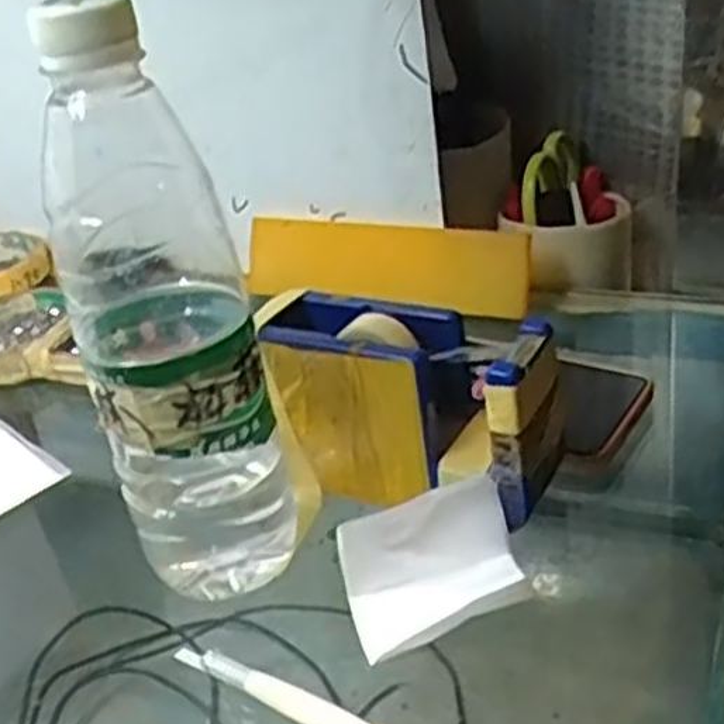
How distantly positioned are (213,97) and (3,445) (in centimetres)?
25.2

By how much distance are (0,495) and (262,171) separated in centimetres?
26.5

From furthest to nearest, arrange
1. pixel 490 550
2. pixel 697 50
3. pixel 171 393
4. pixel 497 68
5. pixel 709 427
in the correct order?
1. pixel 497 68
2. pixel 709 427
3. pixel 697 50
4. pixel 490 550
5. pixel 171 393

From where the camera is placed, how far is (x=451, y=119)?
66.1 centimetres

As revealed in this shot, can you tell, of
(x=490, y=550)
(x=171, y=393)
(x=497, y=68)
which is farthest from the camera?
(x=497, y=68)

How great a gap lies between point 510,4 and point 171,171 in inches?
14.92

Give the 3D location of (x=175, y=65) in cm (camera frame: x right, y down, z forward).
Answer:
(-11.7, -18.6, 61.4)

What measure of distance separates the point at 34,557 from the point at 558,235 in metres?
0.38

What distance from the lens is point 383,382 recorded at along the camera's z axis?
0.39 meters

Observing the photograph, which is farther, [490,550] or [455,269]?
[455,269]

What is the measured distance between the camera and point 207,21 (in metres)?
0.58

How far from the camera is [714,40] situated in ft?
1.70

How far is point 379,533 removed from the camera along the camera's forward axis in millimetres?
369

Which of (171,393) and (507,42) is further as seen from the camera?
(507,42)

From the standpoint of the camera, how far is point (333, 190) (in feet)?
2.01

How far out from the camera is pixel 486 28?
2.160 ft

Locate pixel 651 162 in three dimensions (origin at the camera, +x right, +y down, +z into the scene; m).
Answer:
(0.187, -0.128, 0.615)

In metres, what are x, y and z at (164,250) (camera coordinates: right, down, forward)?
(-0.074, -0.042, 0.364)

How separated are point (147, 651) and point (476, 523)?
284mm

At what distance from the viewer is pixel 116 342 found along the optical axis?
385 mm

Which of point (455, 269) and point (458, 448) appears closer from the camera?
point (458, 448)

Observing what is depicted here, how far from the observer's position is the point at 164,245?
0.36 metres

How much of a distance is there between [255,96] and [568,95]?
210 millimetres
